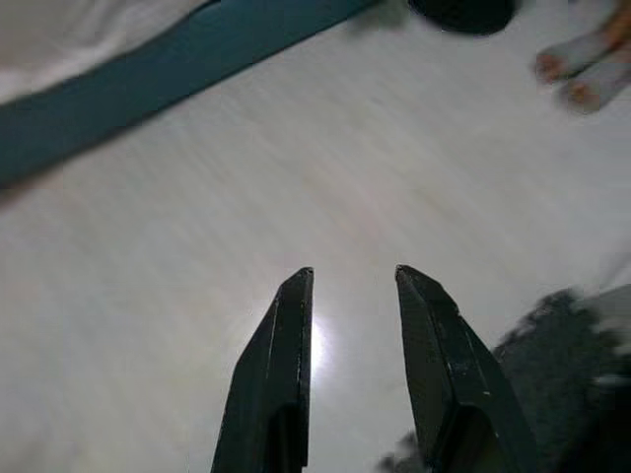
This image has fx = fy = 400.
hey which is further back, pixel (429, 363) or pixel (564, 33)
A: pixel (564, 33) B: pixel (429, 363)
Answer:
A
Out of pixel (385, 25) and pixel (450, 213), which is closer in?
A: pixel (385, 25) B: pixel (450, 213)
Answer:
B
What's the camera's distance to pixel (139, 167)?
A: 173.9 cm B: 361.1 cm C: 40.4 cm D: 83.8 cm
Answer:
D
